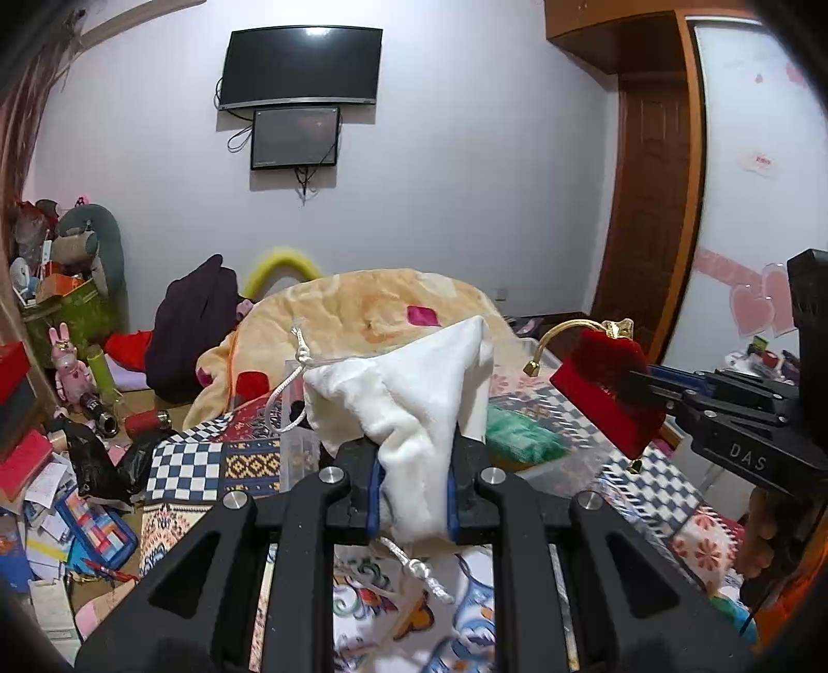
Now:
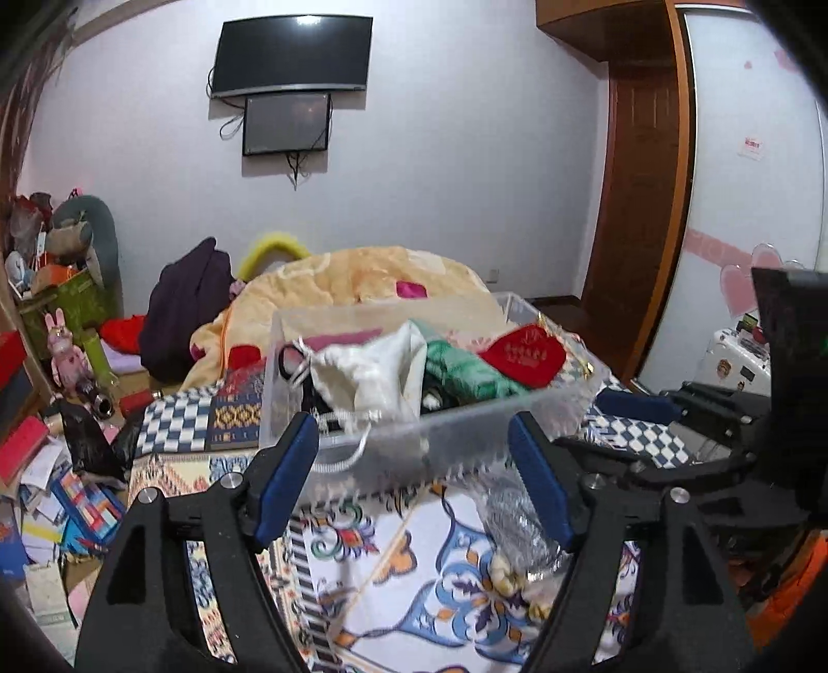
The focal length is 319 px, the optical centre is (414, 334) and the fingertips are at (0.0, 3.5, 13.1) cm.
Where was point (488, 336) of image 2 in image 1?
[506, 374]
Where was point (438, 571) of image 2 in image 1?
[455, 627]
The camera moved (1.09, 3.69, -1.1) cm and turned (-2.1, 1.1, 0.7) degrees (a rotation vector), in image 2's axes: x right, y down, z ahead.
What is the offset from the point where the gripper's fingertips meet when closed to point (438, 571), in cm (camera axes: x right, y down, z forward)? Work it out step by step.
In image 1: (455, 627)
Lens distortion: too large to triangulate
Estimated depth ≈ 15.6 cm
Right of the camera ≈ 1.5 cm
Down from the camera ≈ 14.6 cm
Offset = (right, down, depth) − fingertips = (1.5, 14.6, 15.6) − (0.0, 3.5, 13.1) = (1.5, 11.1, 2.5) cm
Would the fingertips close on that exact spot? no
